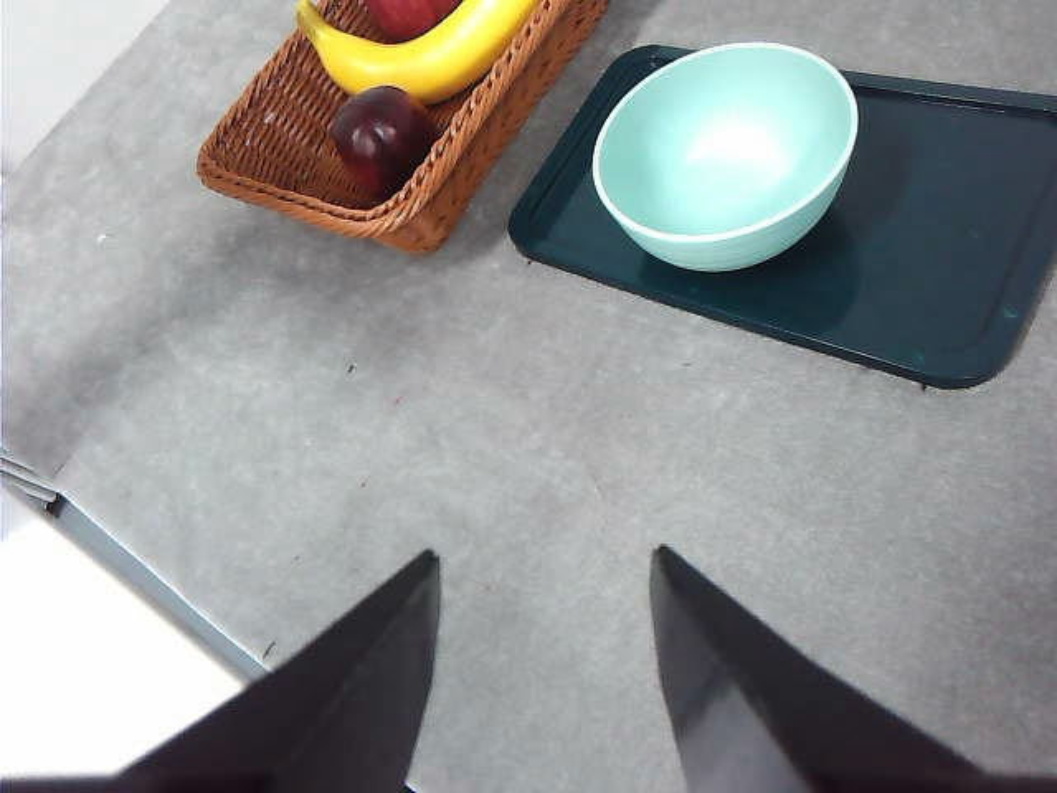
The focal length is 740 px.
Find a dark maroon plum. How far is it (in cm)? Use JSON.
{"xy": [382, 136], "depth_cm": 43.8}
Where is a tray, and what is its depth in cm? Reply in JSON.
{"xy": [942, 248], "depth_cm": 34.5}
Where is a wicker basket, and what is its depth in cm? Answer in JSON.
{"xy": [278, 131], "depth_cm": 51.4}
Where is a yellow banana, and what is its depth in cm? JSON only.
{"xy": [433, 55], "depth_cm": 46.9}
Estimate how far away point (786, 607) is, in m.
0.30
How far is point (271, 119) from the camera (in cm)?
51.0
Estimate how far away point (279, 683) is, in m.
0.08
